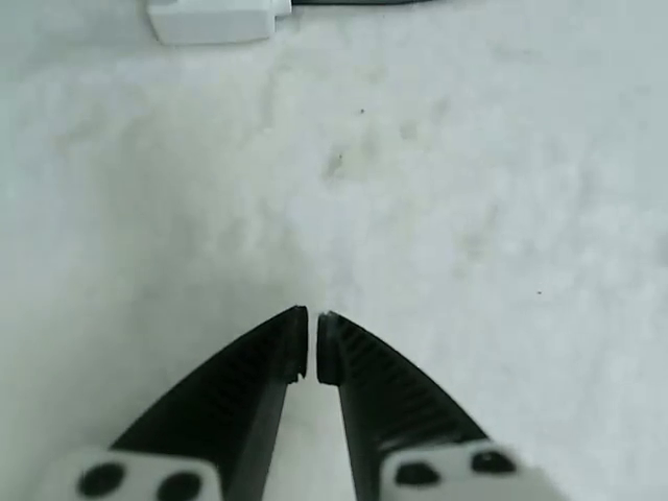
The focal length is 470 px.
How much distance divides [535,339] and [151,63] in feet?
0.60

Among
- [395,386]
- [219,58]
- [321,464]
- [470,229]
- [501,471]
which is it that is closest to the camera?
[501,471]

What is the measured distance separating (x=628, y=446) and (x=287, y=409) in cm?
10.7

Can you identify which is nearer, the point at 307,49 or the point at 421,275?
the point at 421,275

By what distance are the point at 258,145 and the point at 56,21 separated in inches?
4.33

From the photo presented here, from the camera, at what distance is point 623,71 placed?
191 mm

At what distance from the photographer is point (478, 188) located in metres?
0.17

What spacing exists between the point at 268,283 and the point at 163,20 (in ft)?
0.37

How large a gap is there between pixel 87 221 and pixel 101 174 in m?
0.02

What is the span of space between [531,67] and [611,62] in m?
0.03

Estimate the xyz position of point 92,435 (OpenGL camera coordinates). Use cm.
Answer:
(-7.9, -5.8, -14.8)

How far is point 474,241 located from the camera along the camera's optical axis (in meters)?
0.17

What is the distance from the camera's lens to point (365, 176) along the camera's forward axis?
0.18 metres

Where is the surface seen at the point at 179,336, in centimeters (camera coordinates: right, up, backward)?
(-5.5, -2.9, -15.8)

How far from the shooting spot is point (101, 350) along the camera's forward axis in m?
0.16

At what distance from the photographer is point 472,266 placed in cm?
16.5

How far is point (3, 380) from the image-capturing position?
6.04 inches

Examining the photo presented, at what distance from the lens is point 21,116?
186 mm

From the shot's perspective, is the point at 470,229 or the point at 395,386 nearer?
the point at 395,386

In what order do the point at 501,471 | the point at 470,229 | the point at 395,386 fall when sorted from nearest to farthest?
the point at 501,471 → the point at 395,386 → the point at 470,229

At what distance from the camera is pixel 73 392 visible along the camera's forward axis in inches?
5.99

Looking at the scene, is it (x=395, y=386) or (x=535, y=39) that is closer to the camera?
(x=395, y=386)

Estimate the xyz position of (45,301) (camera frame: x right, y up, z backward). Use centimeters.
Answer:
(-10.2, -1.7, -16.2)
